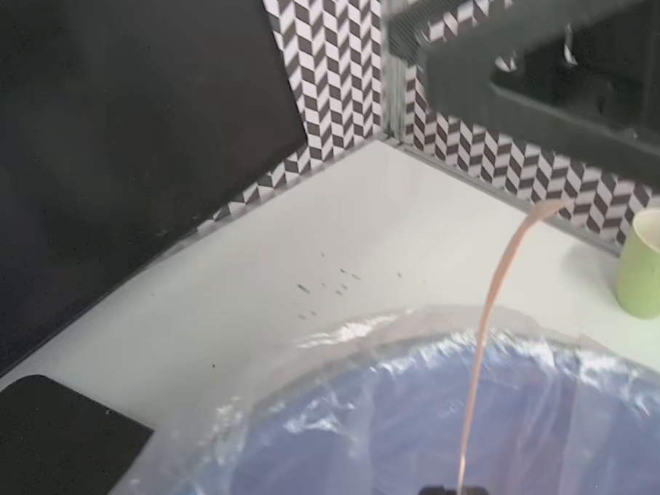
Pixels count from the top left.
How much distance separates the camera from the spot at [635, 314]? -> Around 51.6 cm.
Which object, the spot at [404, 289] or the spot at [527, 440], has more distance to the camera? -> That's the spot at [404, 289].
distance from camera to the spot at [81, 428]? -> About 45.3 cm from the camera.
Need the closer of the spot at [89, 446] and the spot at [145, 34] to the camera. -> The spot at [145, 34] is the nearer one.
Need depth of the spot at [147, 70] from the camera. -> Close to 31.1 cm.
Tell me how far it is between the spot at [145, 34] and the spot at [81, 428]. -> That's roughly 31.1 cm.
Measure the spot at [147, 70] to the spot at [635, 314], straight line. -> That's roughly 53.0 cm.
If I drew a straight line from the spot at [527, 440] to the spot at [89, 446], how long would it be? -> They're about 37.3 cm apart.
